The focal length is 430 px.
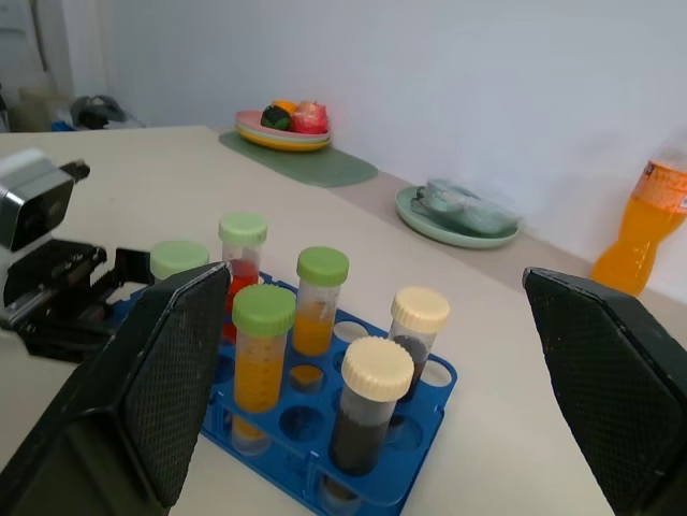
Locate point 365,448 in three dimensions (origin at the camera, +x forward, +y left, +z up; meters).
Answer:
(0.222, -0.015, -0.100)

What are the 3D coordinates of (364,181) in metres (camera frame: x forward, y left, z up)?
(0.768, -0.048, 0.139)

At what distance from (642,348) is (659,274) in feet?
2.10

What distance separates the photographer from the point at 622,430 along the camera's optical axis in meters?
0.07

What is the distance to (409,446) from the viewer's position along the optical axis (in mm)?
258

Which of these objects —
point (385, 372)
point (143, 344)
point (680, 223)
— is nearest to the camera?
point (143, 344)

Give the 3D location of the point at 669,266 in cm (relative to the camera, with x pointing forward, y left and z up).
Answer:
(55.9, -44.2, -1.1)

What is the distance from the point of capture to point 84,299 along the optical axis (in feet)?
0.93

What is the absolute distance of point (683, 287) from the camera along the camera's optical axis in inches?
21.84

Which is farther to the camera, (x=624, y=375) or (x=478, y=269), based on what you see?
(x=478, y=269)

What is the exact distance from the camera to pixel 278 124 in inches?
31.91

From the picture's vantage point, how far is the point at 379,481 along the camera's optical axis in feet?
0.77

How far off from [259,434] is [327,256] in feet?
0.40

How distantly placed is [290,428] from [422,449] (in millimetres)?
81

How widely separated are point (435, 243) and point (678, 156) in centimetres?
31.8

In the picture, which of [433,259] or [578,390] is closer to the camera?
[578,390]

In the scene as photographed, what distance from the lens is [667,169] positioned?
463 millimetres

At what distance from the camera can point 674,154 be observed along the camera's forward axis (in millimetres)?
529

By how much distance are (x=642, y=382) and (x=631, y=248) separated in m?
0.54

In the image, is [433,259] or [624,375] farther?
[433,259]

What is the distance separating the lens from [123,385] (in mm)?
56

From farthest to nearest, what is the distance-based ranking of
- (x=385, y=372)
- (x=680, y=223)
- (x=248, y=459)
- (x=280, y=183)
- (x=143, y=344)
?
(x=280, y=183) → (x=680, y=223) → (x=248, y=459) → (x=385, y=372) → (x=143, y=344)

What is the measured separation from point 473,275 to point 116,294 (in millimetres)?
404
